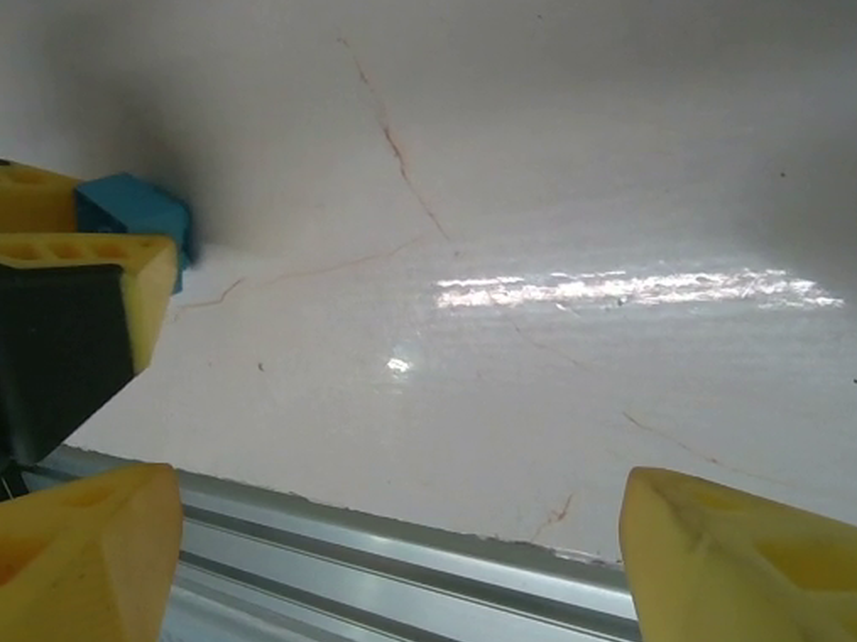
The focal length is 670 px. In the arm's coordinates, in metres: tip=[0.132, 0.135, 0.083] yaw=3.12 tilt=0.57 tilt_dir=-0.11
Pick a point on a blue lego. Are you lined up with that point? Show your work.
Blue lego: at (122, 205)
Where the gripper would land: (575, 298)
Gap right in the image ≈ -0.138 m
Gap up in the image ≈ 0.001 m
Image right, in the arm's axes = (cos(yaw), sin(yaw)) = (cos(3.12), sin(3.12)) = (-1.000, 0.022)
Image up, in the arm's axes = (-sin(yaw), cos(yaw)) = (-0.022, -1.000)
Move = gap right × image right + gap up × image up = -0.138 × (-1.000, 0.022) + 0.001 × (-0.022, -1.000) = (0.138, -0.004) m
Goal = tip + move = (0.132, 0.135) + (0.138, -0.004) = (0.270, 0.131) m
Distance to move = √(0.138² + (-0.004)²) = 0.138 m
Lined up (within 0.02 m)? 0.138 ≥ 0.02, so no
